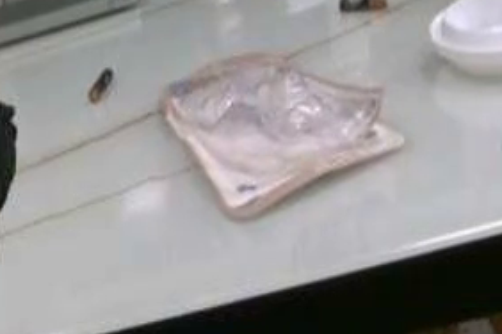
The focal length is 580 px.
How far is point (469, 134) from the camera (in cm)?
30.5
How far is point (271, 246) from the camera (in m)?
0.274
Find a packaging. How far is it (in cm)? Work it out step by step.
Position in the image: (280, 125)
Endpoints: (194, 159), (348, 85)
Apparent size = sqrt((348 - 194)^2 + (159 - 85)^2) = 171 px
Actual size ≈ 10.5 cm
Distance from the camera = focal length * actual size / apparent size = 580 * 10.5 / 171 = 35.6 cm
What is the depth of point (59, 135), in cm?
45.3
